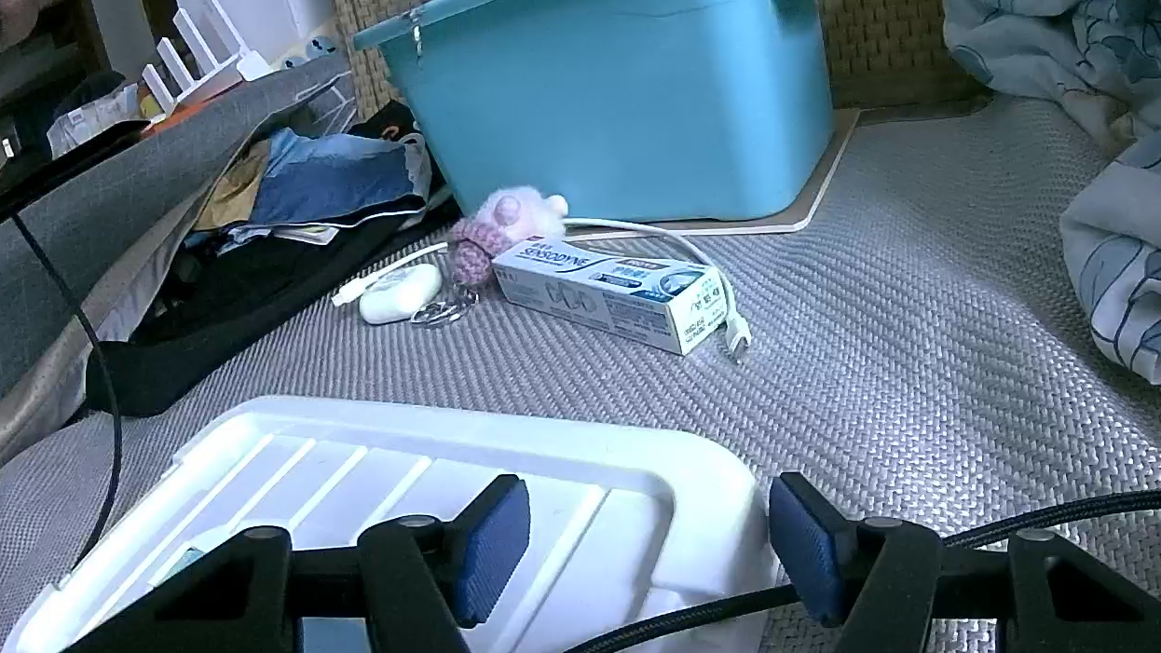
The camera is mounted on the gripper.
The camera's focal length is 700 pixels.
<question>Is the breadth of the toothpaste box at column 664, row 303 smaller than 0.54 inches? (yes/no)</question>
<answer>no</answer>
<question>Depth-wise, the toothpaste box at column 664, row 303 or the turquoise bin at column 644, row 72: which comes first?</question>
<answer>the toothpaste box</answer>
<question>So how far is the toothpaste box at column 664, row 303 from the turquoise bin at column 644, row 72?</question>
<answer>5.1 inches</answer>
